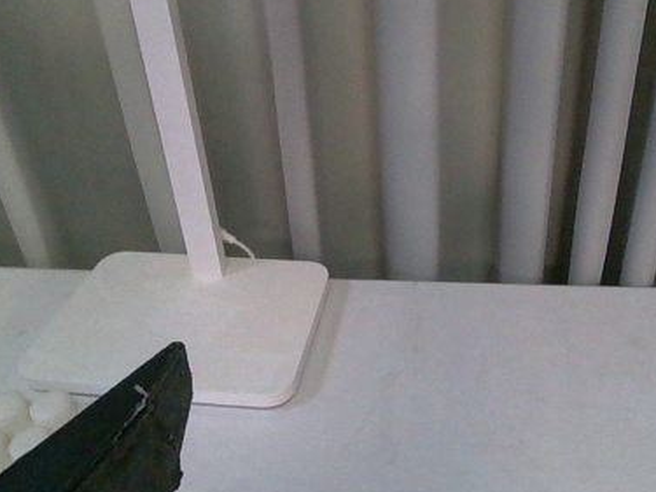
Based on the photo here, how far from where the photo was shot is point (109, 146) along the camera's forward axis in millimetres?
643

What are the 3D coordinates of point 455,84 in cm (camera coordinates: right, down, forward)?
(10.3, -12.9, 54.6)

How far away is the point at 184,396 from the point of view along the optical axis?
0.337 feet

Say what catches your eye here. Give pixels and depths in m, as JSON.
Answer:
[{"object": "ribbed wall", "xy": [546, 21], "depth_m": 0.489}]

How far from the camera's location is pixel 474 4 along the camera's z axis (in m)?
0.512

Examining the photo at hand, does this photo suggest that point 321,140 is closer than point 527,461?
No

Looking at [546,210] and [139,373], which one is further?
[546,210]

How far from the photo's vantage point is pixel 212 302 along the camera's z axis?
585 millimetres

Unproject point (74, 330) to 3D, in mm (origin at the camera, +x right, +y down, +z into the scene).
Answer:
(-195, 64, 567)

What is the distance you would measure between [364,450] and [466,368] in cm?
10.4

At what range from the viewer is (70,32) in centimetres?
59.2

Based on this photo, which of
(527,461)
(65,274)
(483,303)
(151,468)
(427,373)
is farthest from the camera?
(65,274)

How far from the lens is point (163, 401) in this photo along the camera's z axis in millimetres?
93

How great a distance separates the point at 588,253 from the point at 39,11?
50.1 cm

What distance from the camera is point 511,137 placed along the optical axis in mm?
550

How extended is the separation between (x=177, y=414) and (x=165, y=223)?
22.23 inches

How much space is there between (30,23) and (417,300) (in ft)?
1.296

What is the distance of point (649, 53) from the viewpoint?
0.503m
